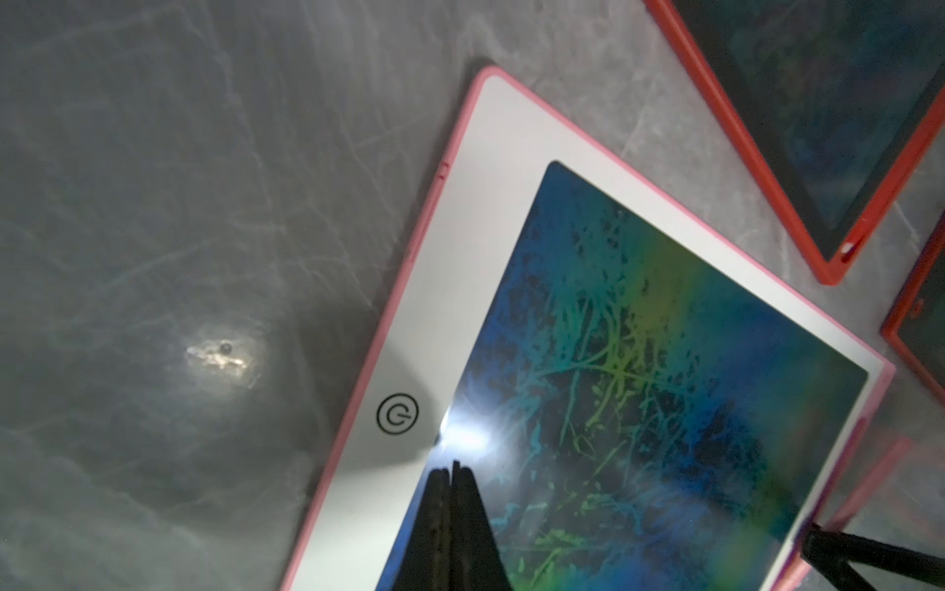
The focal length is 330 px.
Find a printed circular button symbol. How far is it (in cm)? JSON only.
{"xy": [398, 411], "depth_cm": 10.2}
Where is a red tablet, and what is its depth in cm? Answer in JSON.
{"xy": [818, 79], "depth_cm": 12.9}
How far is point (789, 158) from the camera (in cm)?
13.2
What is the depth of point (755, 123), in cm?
12.3
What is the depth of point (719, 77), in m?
0.114
